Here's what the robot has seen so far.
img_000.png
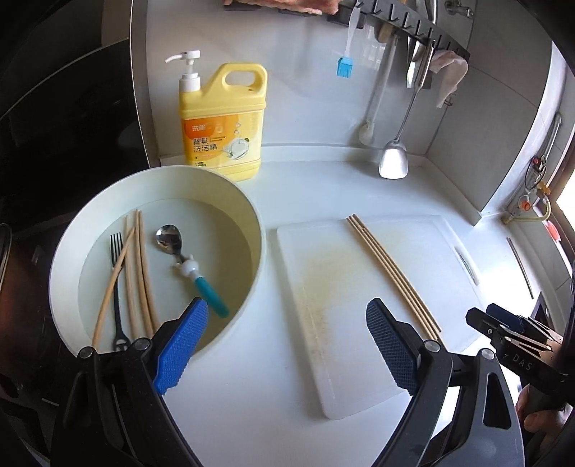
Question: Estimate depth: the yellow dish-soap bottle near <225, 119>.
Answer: roughly 28.9 centimetres

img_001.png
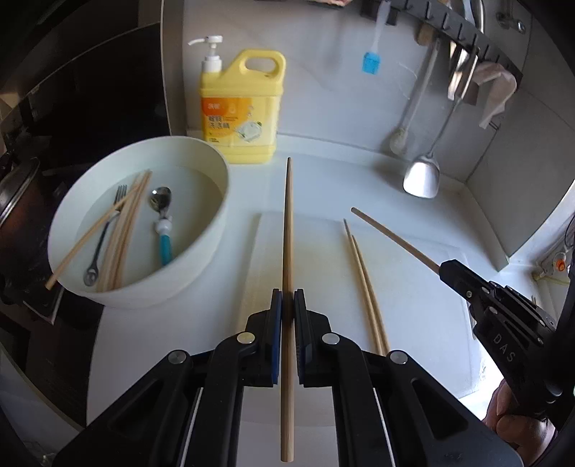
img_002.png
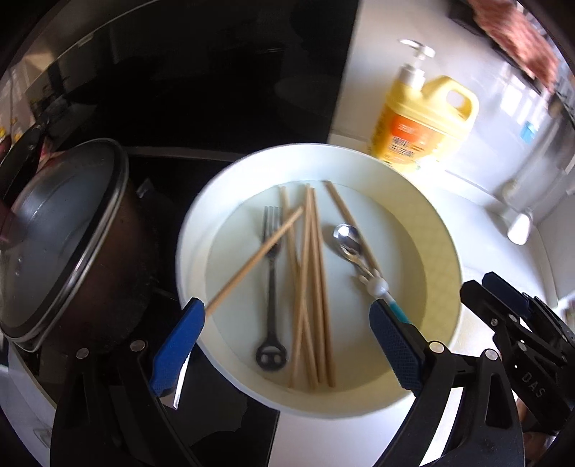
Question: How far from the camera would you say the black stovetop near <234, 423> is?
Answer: roughly 16.1 centimetres

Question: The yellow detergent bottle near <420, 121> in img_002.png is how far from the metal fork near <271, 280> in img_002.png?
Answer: roughly 27.3 centimetres

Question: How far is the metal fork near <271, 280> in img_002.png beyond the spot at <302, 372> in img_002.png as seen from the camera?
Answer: roughly 4.4 centimetres

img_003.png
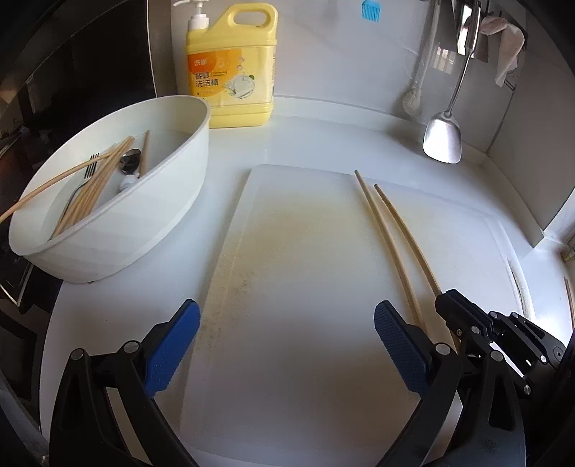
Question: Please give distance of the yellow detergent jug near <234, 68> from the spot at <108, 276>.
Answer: roughly 31.0 centimetres

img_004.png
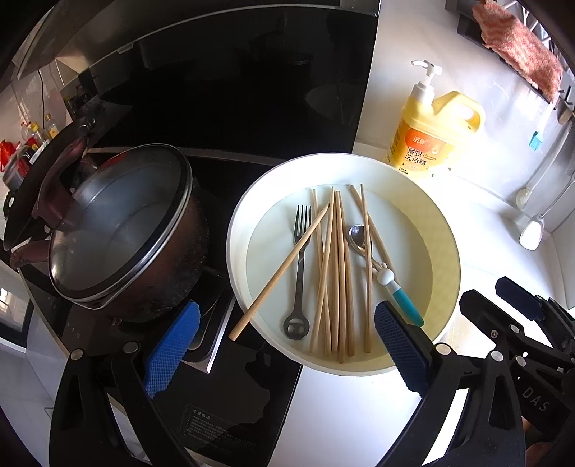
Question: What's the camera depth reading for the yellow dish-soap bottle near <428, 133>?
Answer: roughly 24.8 centimetres

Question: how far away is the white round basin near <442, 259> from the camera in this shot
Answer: roughly 24.9 centimetres

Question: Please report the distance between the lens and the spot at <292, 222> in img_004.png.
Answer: roughly 30.5 centimetres

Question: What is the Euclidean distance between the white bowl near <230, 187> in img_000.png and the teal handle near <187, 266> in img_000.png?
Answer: roughly 11.6 centimetres

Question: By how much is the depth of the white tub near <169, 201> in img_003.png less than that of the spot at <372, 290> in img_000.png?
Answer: 12.1 centimetres

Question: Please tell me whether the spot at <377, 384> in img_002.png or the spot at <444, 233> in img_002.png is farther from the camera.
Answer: the spot at <444, 233> in img_002.png

